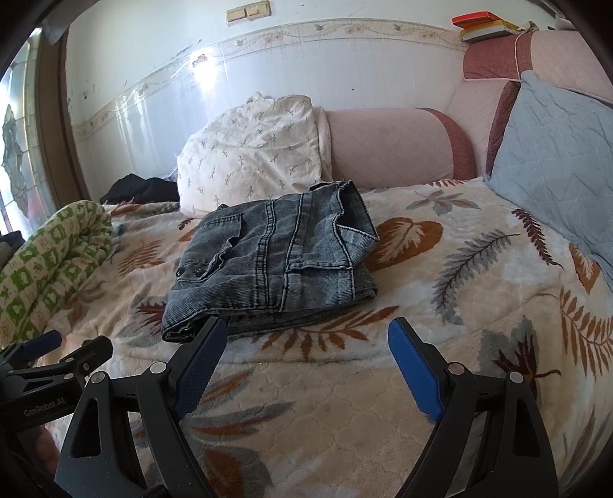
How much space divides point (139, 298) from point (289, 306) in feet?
0.824

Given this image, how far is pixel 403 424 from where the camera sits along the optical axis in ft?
0.403

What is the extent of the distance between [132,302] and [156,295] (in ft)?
0.142

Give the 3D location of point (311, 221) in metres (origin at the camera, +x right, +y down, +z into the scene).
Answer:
(0.009, -0.044, 0.299)

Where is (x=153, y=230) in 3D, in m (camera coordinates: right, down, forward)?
(-0.388, -0.066, 0.512)

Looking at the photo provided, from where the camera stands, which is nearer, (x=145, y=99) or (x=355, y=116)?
(x=355, y=116)

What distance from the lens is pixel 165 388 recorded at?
0.060m

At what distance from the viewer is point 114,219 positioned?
537mm

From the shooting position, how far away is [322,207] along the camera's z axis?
0.318 meters

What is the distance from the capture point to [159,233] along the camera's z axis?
49.3 centimetres

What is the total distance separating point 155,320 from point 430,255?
0.371 metres

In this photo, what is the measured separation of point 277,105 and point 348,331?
55.4 centimetres

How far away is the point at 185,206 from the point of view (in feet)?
1.707

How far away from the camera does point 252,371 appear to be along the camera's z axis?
184 millimetres

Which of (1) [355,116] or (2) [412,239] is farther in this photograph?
(1) [355,116]

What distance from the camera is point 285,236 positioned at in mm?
271

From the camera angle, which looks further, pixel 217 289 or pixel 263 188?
pixel 263 188

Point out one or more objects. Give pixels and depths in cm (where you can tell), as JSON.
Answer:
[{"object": "pink headboard cushion", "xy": [390, 145], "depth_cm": 52.5}, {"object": "blue-grey pillow", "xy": [555, 153]}]
